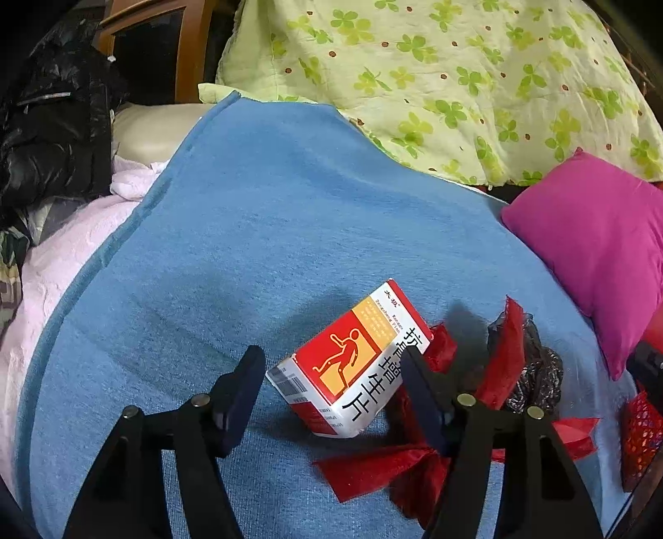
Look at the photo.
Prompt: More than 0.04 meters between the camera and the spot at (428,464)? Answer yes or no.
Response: yes

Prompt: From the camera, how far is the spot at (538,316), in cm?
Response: 22.6 centimeters

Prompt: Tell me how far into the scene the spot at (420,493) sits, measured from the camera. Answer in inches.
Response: 3.7 inches

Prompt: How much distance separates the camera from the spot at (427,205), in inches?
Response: 13.3 inches

